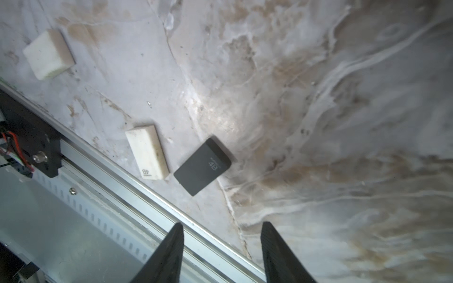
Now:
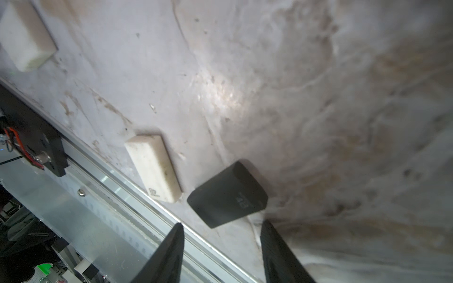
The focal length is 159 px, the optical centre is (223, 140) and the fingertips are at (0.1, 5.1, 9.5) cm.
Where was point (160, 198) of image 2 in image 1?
[152, 177]
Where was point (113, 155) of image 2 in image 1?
[110, 148]
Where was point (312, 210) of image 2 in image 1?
[260, 168]
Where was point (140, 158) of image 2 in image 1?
[137, 143]
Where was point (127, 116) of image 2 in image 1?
[128, 113]
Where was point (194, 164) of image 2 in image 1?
[179, 145]
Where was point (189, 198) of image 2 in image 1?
[176, 173]
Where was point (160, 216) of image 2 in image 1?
[150, 202]
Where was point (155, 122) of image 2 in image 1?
[150, 115]
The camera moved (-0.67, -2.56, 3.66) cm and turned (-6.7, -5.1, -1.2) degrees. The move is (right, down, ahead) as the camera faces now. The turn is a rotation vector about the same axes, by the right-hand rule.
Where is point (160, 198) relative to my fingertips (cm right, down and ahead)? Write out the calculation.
Match in image 1: (152, 177)
Lens distortion: small
Without the rotation = (152, 177) rotated by (6.7, 5.1, 1.2) degrees = (169, 156)
Disparity in y = 156 − 198 = -42 px
Pixels from centre = 156 − 140 = 16 px
Depth = (focal length × move down − pixels from centre × move ahead) / disparity = (159 × (-2.56) − 16 × 3.66) / (-42) = (-407.04 − 58.56) / (-42) = -465.6 / (-42) = 11.1 cm
Right of the camera ≈ -4.4 cm
Down from the camera ≈ 3.8 cm
Offset = (right, down, depth) − fingertips = (-4.4, 3.8, 11.1) − (0.1, 5.1, 9.5) = (-4.5, -1.3, 1.6) cm
Between the fingers? no
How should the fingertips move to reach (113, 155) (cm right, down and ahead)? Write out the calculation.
Match in image 1: (110, 148)
Lens distortion: small
Without the rotation = (110, 148) rotated by (6.7, 5.1, 1.2) degrees = (130, 127)
Disparity in y = 127 − 155 = -28 px
Pixels from centre = 127 − 140 = -13 px
Depth = (focal length × move down − pixels from centre × move ahead) / disparity = (159 × (-2.56) − (-13) × 3.66) / (-28) = (-407.04 − (-47.58)) / (-28) = -359.46 / (-28) = 12.8 cm
Right of the camera = (x − centre x) × depth / focal length = (113 − 223) × 12.8 / 159 = -8.9 cm
Down from the camera = (y − centre y) × depth / focal length = (155 − 140) × 12.8 / 159 = 1.2 cm
Offset = (right, down, depth) − fingertips = (-8.9, 1.2, 12.8) − (0.1, 5.1, 9.5) = (-9.0, -3.9, 3.3) cm
Between the fingers? no
